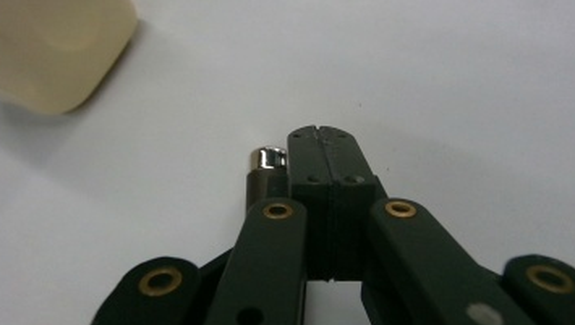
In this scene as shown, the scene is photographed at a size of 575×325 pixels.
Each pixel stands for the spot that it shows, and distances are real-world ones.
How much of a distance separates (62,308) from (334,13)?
187 millimetres

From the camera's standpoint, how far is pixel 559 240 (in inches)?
4.66

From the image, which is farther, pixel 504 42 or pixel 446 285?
pixel 504 42

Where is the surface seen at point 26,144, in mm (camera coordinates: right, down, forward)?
(-141, -10, 192)

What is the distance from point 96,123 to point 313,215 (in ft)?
0.511

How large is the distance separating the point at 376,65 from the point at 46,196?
172 mm

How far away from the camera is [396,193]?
0.138m

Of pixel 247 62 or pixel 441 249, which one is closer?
pixel 441 249

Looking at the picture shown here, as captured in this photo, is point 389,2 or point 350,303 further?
point 389,2

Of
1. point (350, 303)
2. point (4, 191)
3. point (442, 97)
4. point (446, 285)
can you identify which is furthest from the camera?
point (4, 191)

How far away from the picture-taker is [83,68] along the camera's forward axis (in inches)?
6.98

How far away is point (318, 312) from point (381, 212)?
0.069 m

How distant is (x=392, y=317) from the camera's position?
0.068 metres

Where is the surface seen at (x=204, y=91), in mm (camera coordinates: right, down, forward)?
(-42, -37, 181)

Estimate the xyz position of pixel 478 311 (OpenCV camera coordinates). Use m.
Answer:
(0.027, 0.021, 0.049)

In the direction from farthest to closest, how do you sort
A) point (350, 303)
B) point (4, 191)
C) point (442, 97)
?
point (4, 191), point (442, 97), point (350, 303)

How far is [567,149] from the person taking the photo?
0.131 metres

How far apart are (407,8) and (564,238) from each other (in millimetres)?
124

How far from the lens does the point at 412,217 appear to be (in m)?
0.071

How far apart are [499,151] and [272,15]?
0.437 feet

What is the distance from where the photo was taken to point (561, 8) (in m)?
0.158

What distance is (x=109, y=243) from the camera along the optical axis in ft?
0.508

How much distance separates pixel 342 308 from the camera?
4.89 inches
